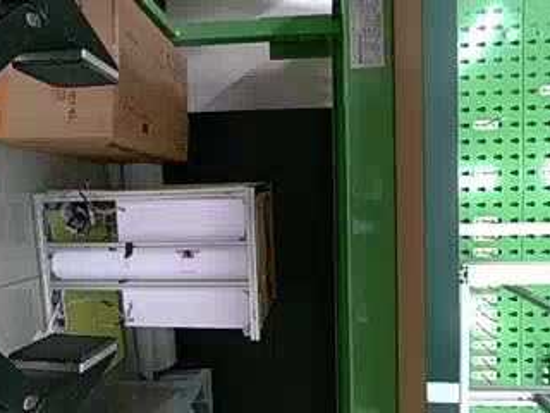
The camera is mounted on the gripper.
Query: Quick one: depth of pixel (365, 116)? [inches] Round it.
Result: 18 inches
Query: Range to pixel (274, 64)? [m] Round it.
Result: 1.32 metres
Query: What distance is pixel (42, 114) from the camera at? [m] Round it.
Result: 0.76 metres
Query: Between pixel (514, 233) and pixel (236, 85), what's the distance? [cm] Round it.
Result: 101 centimetres
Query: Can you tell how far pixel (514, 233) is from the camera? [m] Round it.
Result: 0.70 metres
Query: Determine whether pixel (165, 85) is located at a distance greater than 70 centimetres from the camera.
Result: yes
